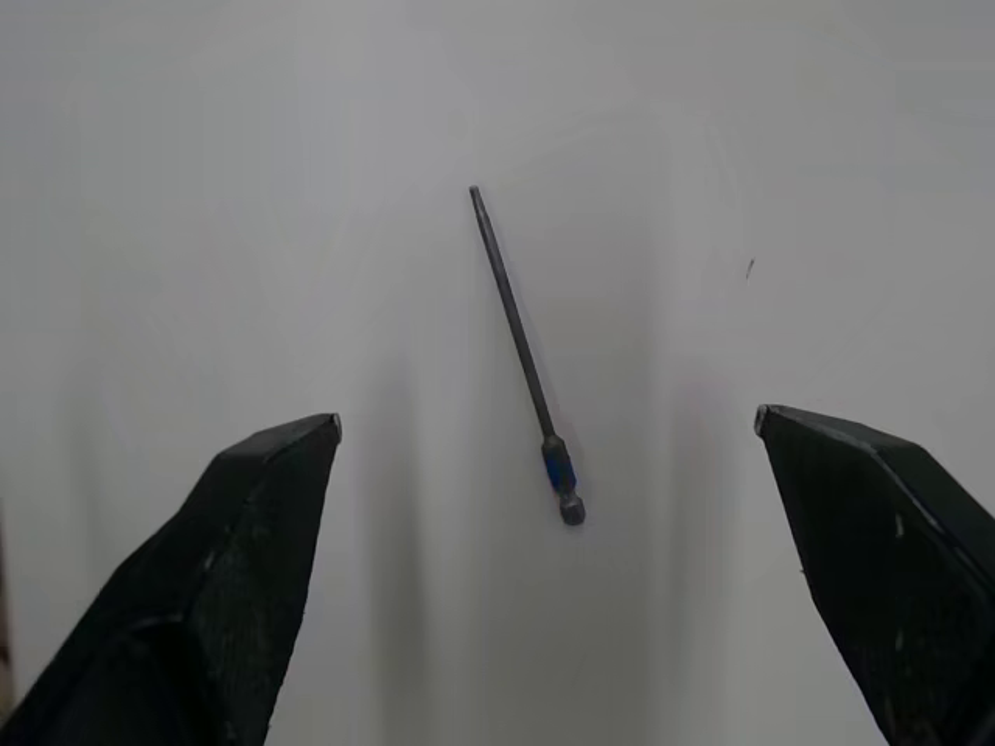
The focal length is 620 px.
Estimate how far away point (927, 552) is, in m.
0.063
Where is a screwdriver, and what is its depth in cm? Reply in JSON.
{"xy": [554, 449], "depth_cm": 17.2}
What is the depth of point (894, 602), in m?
0.067
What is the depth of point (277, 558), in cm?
7.4
